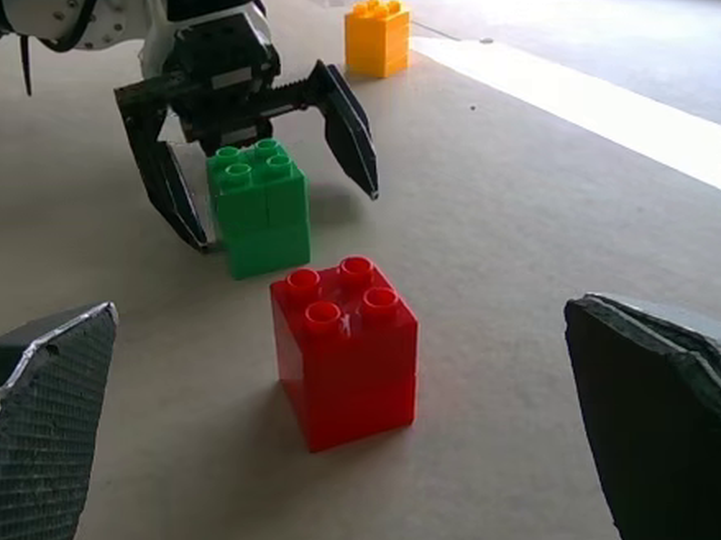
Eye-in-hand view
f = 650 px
**Question:** How far is point [646, 350] from me, looking through this camera?
**Answer:** From the viewpoint of this photo, point [646, 350] is 3.2 in away.

**Question:** How far away does point [652, 409] sit from the point where this was shot?
**Answer:** Measured from the camera, point [652, 409] is 3.1 in away.

**Question:** Would you say point [0, 32] sits under 6.5 in away from the camera?
**Answer:** No.

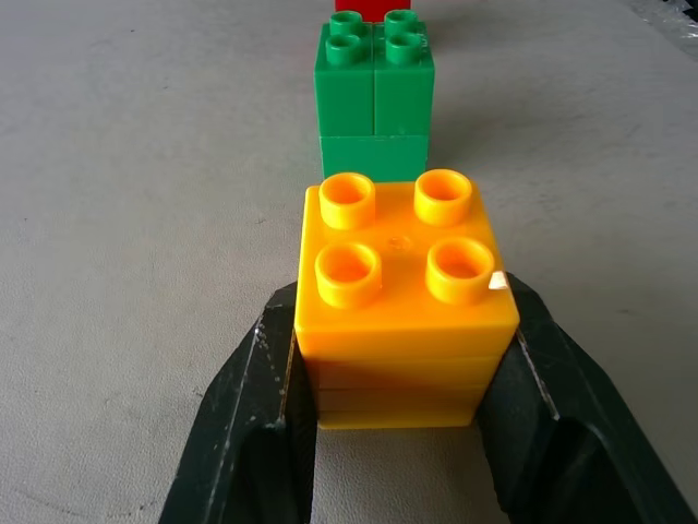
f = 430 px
**Question:** How far is point [251, 276] from me, looking through this camera?
**Answer:** From the viewpoint of this photo, point [251, 276] is 4.4 in away.

**Question:** How far away does point [128, 316] sit from the point where this was shot?
**Answer:** Measured from the camera, point [128, 316] is 4.2 in away.

**Question:** Would you say point [341, 397] sits under 5 in away from the camera?
**Answer:** Yes.

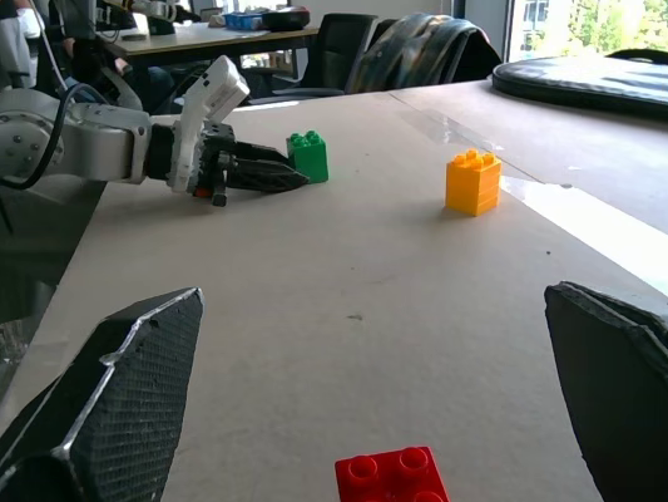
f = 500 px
**Question:** How far is point [557, 141] from me, looking through this camera?
**Answer:** From the viewpoint of this photo, point [557, 141] is 20.8 in away.

**Question:** How far away does point [420, 451] sit from the point where this was shot?
**Answer:** Measured from the camera, point [420, 451] is 6.1 in away.

**Question:** Would you say point [45, 338] sits under 22 in away from the camera?
**Answer:** Yes.

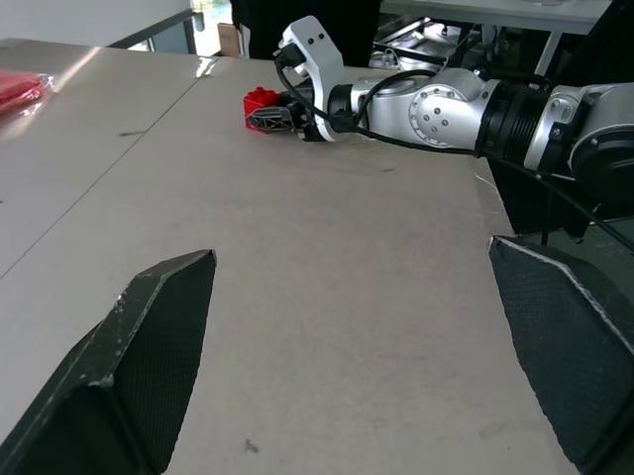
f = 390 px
**Question:** How far is point [240, 199] from me, looking through this camera?
**Answer:** From the viewpoint of this photo, point [240, 199] is 14.5 in away.

**Question:** How far away does point [322, 193] sit from the point where this was shot?
**Answer:** Measured from the camera, point [322, 193] is 14.8 in away.

**Question:** Would you say point [322, 74] sits under 40 in away from the camera?
**Answer:** Yes.

